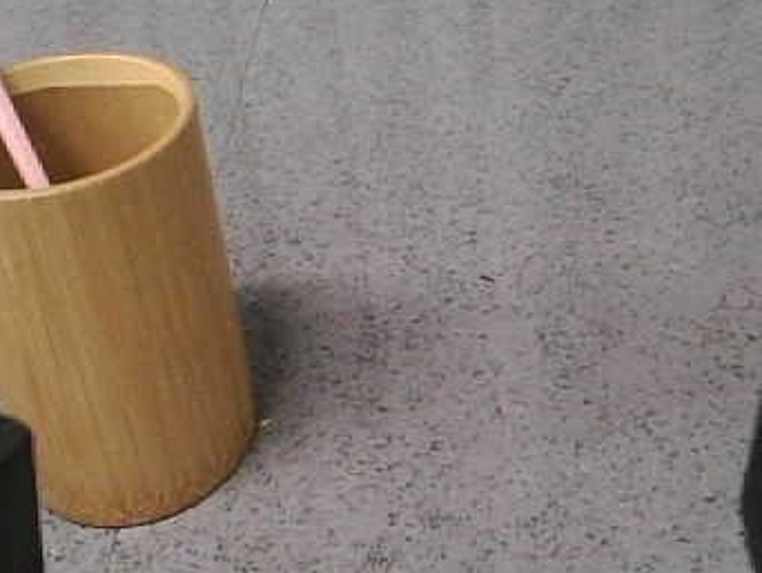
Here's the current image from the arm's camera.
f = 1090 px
Quick one, camera's view: which side of the cup is farther from the gripper, left or right?
=> Left.
Which way does the cup travel if it's shoved outward, away from the photo's middle, right or left?
=> Left.
